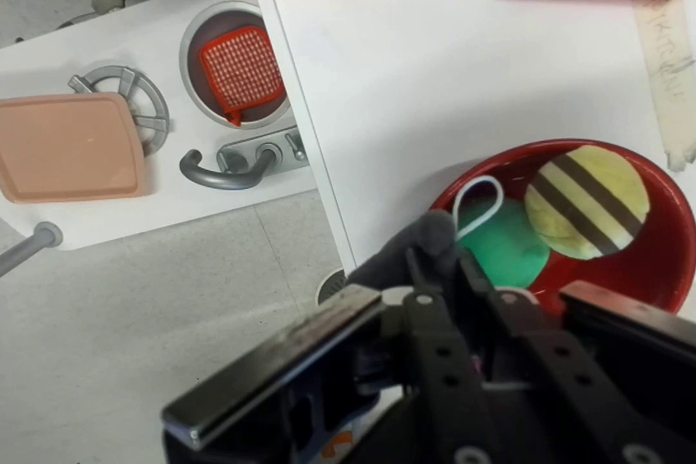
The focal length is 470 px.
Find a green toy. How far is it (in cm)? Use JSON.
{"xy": [506, 251], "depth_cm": 25.5}
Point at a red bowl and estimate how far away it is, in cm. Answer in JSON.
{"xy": [664, 258], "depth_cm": 27.1}
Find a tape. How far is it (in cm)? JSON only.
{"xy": [682, 128], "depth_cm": 27.9}
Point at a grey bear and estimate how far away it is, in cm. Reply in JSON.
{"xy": [394, 261], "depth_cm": 16.7}
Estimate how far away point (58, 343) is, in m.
1.362
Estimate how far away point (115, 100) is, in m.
0.630
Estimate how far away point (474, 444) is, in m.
0.071
